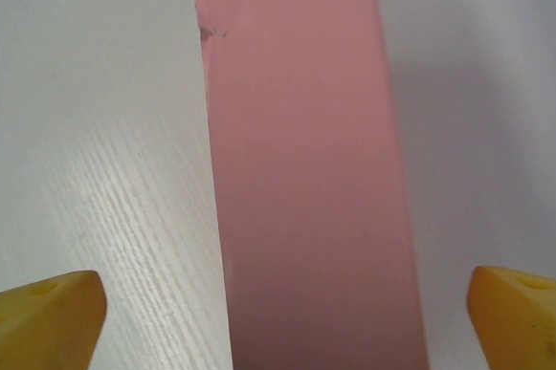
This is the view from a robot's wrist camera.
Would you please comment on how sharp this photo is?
The photo is rather soft and slightly blurry, with little fine detail.

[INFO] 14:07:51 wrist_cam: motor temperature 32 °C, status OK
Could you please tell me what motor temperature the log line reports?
32 °C

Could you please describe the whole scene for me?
A long pink block-like object lies on a pale surface with faint wood-like grain on the left. Two yellow gripper fingertips show at the lower left and lower right, on either side of it. The right side of the surface looks greyer and more shaded.

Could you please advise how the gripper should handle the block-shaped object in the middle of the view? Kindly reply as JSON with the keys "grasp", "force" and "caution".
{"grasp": "close the fingers evenly on its two long sides", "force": "gentle", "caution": "avoid catching the damaged spot near its upper left edge"}

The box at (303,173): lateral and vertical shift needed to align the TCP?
0.4 cm to the right; 3.4 cm up.

